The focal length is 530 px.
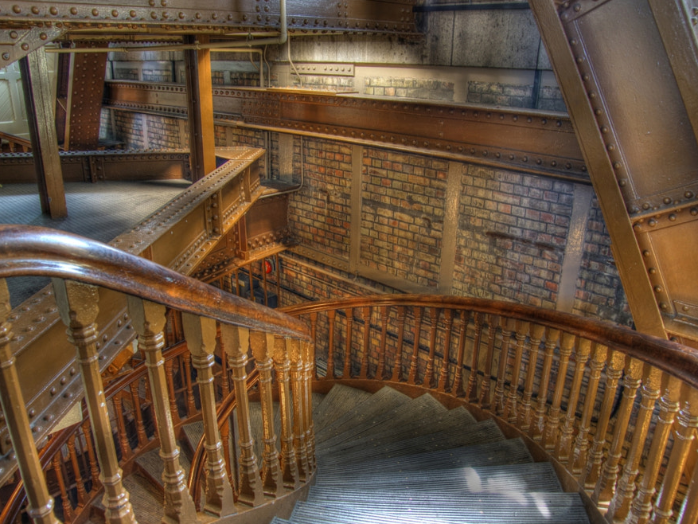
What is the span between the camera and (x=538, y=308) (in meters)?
3.03

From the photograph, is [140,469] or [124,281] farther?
[140,469]

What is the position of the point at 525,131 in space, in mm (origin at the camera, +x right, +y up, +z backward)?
(1648, 1222, -4960)

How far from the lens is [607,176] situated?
3.05 metres

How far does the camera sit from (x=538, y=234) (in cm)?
531

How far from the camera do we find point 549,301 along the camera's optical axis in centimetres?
539

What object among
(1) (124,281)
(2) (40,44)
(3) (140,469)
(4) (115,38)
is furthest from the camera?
(4) (115,38)

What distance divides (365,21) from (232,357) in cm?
482

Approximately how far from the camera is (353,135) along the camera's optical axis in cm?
652

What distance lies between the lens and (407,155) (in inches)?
244

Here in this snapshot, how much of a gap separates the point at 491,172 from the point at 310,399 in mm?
3715

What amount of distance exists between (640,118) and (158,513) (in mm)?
4602

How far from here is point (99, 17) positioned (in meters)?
3.44

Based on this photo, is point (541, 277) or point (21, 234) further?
point (541, 277)

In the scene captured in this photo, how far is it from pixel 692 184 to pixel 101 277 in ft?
9.70

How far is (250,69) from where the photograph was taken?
778 centimetres

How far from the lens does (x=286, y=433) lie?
240 centimetres

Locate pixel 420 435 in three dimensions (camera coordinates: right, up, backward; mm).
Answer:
(479, -1160, -3532)

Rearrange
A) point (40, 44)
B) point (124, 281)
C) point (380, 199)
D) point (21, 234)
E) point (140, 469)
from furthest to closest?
point (380, 199) → point (140, 469) → point (40, 44) → point (124, 281) → point (21, 234)

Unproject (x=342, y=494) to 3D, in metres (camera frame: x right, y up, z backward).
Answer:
(-0.03, -1.20, -2.70)

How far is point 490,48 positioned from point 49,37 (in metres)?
3.92

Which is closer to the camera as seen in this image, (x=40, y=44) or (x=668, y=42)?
(x=668, y=42)

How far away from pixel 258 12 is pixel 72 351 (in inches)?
129
